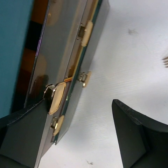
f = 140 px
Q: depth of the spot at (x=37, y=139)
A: about 11.9 cm
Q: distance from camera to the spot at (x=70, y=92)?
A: about 26.6 cm
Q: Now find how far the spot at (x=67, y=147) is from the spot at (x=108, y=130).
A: about 13.8 cm
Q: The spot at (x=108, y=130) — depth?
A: about 34.9 cm
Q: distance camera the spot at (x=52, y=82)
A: about 17.8 cm
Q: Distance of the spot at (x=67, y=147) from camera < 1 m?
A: yes
